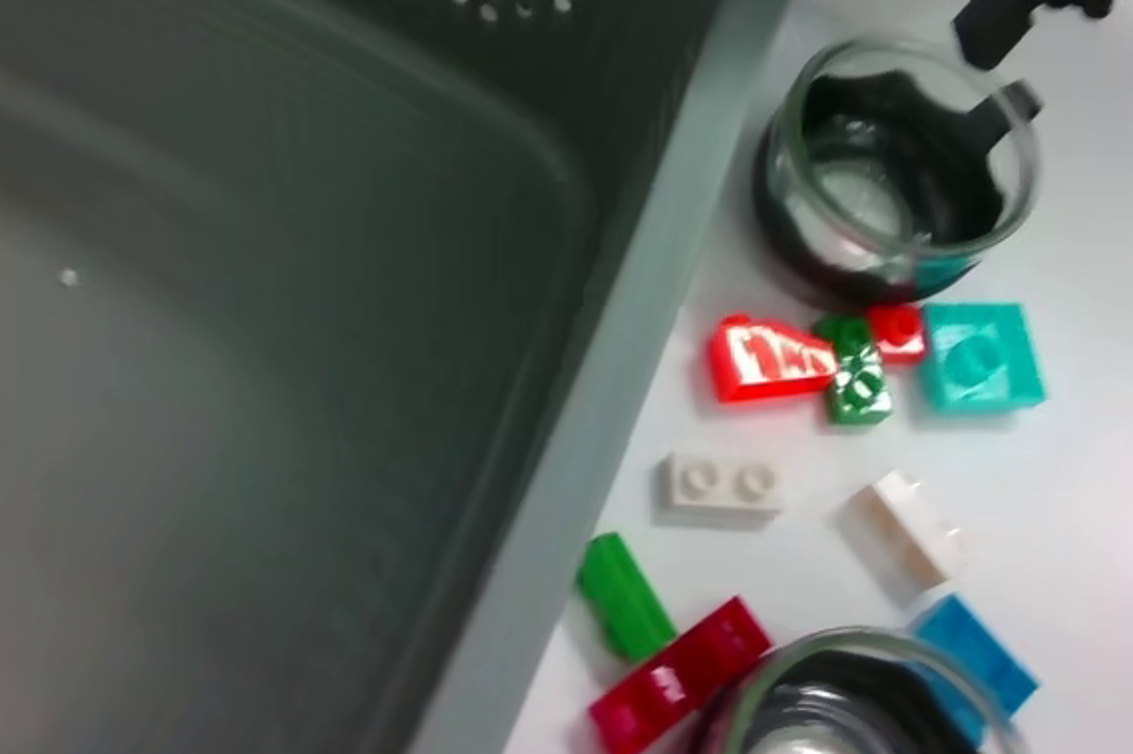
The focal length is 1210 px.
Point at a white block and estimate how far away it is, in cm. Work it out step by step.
Location: (719, 482)
Edge pixels: (665, 482), (778, 486)
Span in pixels = sqrt((778 - 665)^2 + (486 - 482)^2) = 113 px
Real span: about 3.1 cm
Distance from the camera = focal length * real span / span in pixels = 1210 * 3.1 / 113 = 33.2 cm
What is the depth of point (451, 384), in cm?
33.4
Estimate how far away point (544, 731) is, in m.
0.306
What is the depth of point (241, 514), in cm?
31.1
